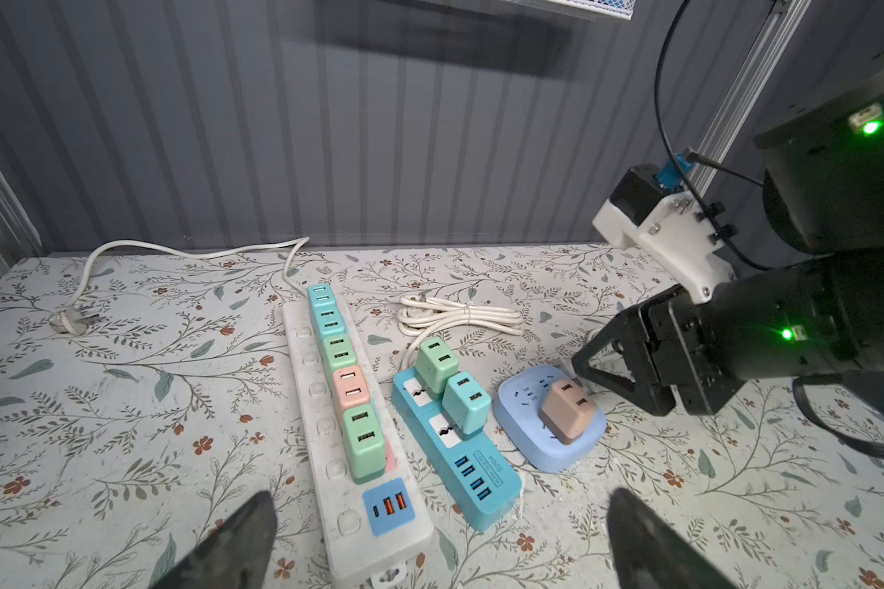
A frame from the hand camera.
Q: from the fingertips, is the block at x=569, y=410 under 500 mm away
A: yes
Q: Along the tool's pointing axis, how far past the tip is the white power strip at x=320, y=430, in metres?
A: around 0.176 m
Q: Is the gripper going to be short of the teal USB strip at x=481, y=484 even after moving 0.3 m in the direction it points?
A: no
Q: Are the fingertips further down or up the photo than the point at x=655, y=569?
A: up
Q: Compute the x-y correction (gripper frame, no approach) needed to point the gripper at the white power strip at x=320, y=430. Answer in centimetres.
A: left 10.6 cm, down 14.4 cm
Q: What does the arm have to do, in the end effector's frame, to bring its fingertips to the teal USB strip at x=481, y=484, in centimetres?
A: right 3.7 cm, down 17.2 cm, forward 14.4 cm
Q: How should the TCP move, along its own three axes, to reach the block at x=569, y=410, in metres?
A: right 0.120 m, down 0.132 m, forward 0.184 m
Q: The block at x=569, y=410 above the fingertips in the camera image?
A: yes
